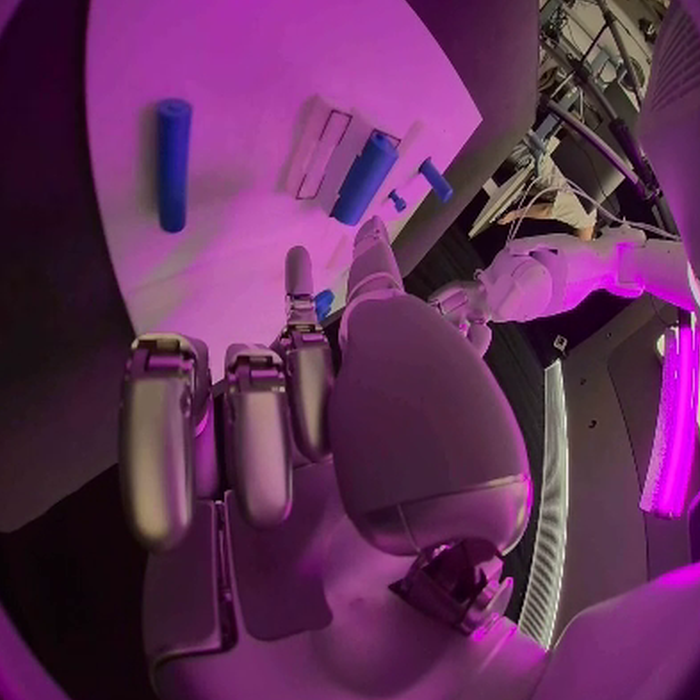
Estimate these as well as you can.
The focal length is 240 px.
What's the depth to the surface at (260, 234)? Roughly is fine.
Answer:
roughly 0.16 m
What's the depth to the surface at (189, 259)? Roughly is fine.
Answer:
roughly 0.13 m
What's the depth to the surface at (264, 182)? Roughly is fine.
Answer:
roughly 0.13 m
